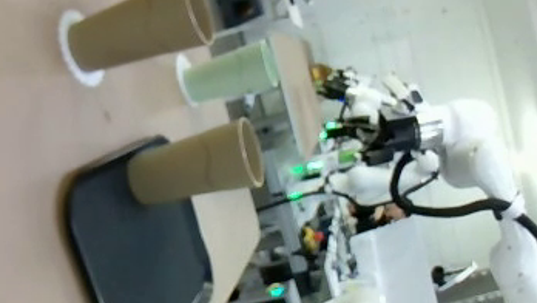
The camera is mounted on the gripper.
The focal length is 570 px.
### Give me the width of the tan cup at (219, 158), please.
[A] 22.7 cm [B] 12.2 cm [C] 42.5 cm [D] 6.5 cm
[D]

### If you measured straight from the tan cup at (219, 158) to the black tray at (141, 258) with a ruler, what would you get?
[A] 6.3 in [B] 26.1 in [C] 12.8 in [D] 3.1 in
[A]

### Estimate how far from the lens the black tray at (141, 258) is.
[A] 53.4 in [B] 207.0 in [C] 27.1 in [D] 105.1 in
[C]

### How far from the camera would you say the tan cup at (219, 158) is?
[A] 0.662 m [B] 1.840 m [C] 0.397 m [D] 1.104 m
[A]

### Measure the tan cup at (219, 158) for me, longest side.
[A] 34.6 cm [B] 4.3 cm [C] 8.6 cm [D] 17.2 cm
[D]

